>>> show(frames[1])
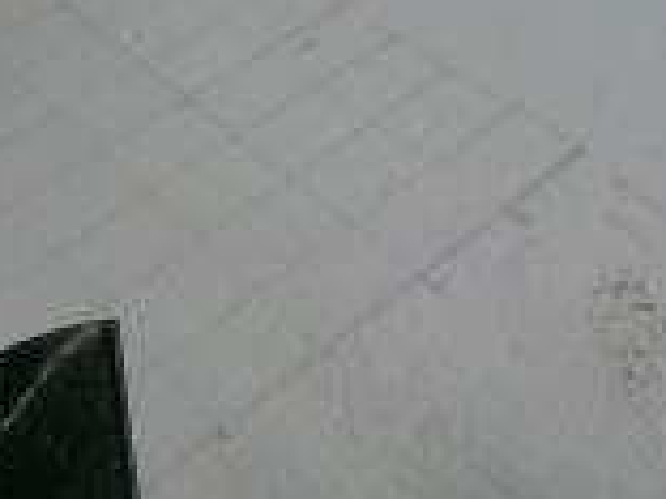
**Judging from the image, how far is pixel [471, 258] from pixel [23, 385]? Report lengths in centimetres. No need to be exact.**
11cm.

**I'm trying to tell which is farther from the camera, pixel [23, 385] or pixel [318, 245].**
Pixel [318, 245].

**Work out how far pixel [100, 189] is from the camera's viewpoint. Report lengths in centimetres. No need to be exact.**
21cm.

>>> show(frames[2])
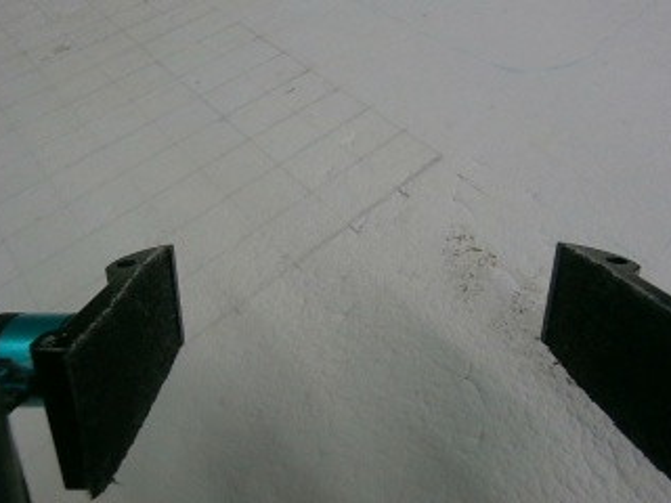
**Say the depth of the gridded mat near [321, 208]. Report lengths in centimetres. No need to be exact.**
16cm.

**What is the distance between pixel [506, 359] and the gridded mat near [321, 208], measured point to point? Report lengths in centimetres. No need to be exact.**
8cm.

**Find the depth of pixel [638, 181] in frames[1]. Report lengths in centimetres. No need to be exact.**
19cm.

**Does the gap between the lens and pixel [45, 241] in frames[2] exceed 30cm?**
No.

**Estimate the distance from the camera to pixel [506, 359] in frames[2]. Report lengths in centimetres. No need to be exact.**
13cm.

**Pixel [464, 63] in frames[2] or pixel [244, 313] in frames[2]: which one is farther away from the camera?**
Pixel [464, 63] in frames[2].

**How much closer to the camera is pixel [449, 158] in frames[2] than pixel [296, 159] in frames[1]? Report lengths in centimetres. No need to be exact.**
3cm.

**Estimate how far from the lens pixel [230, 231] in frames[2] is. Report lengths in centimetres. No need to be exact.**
16cm.

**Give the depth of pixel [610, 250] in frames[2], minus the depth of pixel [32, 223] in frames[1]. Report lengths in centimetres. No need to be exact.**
-5cm.

